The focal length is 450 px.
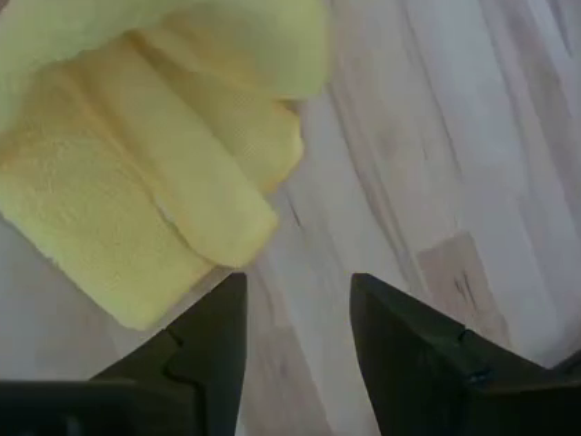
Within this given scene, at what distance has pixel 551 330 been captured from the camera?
0.31 meters

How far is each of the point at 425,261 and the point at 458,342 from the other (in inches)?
8.37

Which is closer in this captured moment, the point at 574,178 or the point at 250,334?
the point at 250,334

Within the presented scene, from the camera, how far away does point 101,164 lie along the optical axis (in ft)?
0.66

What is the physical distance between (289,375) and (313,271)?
5.7cm

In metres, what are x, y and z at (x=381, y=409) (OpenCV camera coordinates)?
(0.017, 0.037, 0.089)

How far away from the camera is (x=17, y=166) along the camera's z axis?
0.19 metres

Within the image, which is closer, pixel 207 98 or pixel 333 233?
pixel 207 98

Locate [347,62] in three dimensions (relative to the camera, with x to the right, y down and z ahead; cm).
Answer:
(3.3, -9.2, 26.6)

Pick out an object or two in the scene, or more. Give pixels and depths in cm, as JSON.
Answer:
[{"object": "cloth", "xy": [138, 141], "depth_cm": 20.4}]

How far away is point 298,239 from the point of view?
24.7cm

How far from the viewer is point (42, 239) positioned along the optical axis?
190 millimetres

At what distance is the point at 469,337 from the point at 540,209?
0.913ft

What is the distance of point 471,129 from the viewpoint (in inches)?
11.67

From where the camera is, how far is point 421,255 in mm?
275

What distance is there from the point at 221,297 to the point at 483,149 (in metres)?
0.26

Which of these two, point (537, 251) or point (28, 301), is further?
point (537, 251)

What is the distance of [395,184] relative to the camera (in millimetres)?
272
